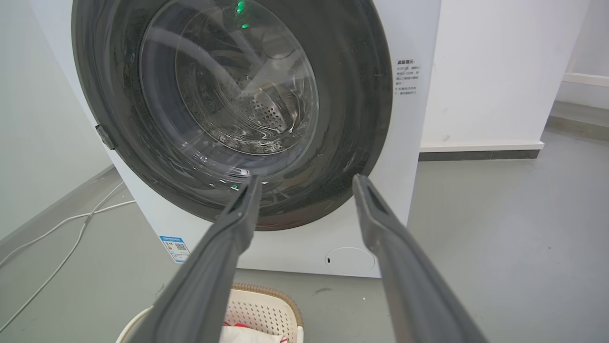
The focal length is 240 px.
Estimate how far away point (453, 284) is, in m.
0.54
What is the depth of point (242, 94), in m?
0.41
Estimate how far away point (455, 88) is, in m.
0.77
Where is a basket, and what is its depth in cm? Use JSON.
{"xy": [260, 307], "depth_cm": 46.0}
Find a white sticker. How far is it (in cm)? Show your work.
Location: (407, 68)
Endpoints: (406, 95), (408, 59)
Apparent size = sqrt((408 - 406)^2 + (95 - 59)^2) = 36 px
Real size: about 4.2 cm
Distance from the camera = focal length * real size / apparent size = 240 * 4.2 / 36 = 28.0 cm
